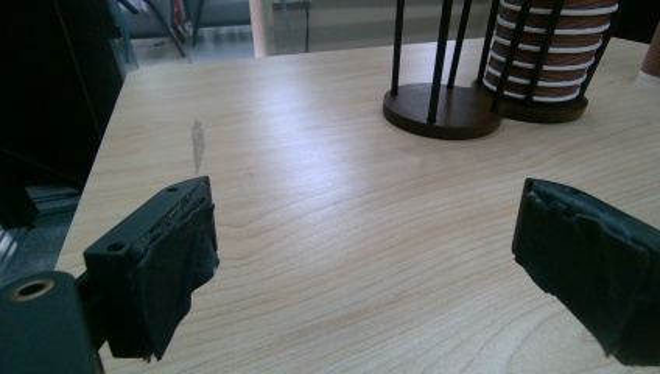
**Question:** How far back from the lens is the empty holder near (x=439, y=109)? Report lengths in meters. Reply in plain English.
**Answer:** From where the picture was taken, the empty holder near (x=439, y=109) is about 0.30 m away.

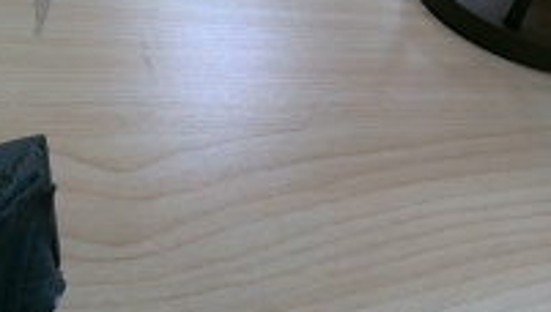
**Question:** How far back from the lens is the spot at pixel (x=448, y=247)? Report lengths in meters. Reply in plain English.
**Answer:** From where the picture was taken, the spot at pixel (x=448, y=247) is about 0.17 m away.

